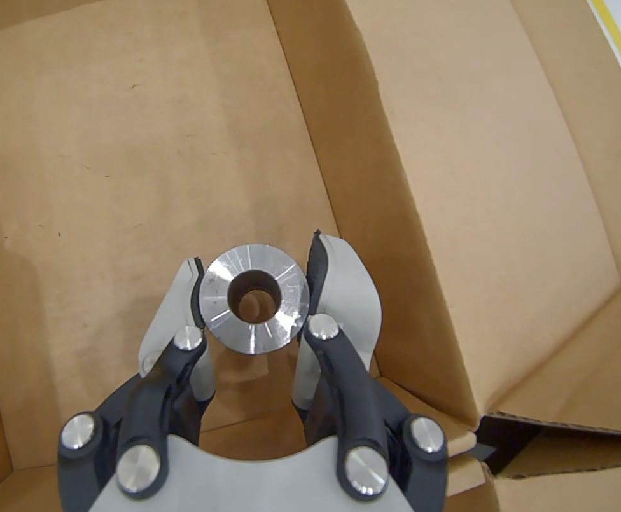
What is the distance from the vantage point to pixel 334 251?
11.2 cm

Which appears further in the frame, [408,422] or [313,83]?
[313,83]

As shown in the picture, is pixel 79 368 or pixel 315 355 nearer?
pixel 315 355

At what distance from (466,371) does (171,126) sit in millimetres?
186

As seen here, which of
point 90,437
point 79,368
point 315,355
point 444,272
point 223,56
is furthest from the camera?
point 223,56

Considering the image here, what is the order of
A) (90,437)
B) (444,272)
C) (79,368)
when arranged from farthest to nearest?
(79,368) > (444,272) > (90,437)

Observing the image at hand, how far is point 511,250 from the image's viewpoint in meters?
0.139

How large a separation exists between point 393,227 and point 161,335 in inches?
3.83

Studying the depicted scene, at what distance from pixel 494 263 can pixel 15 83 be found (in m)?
0.272

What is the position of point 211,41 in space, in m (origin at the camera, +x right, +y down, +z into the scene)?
(-0.061, -0.132, 0.177)

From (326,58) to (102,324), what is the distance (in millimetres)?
176

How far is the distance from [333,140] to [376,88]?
4.2 centimetres

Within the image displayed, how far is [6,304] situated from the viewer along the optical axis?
0.448 feet

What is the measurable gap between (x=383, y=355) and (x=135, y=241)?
0.146 meters

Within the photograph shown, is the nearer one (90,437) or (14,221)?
(90,437)

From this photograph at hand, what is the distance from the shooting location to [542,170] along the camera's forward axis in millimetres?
185

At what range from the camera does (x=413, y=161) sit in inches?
4.70

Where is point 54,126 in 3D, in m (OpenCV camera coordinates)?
(-0.148, -0.076, 0.153)

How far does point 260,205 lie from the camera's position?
171 mm

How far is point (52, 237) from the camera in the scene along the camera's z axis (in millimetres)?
146

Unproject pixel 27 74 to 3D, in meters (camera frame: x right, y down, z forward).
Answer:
(-0.170, -0.111, 0.153)

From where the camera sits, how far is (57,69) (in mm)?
157

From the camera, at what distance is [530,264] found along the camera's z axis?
5.73 inches
